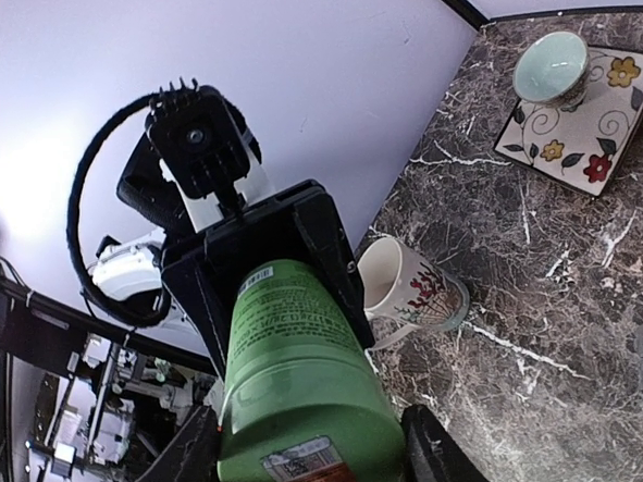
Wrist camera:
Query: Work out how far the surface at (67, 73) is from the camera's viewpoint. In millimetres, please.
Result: approx. 535 millimetres
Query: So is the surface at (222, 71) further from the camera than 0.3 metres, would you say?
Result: yes
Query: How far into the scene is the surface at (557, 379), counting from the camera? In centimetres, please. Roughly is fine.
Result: approx. 31 centimetres
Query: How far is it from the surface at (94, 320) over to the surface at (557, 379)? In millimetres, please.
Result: approx. 867 millimetres
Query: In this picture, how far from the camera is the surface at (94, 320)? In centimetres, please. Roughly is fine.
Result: approx. 73 centimetres
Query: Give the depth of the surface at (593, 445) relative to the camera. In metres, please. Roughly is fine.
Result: approx. 0.25 metres
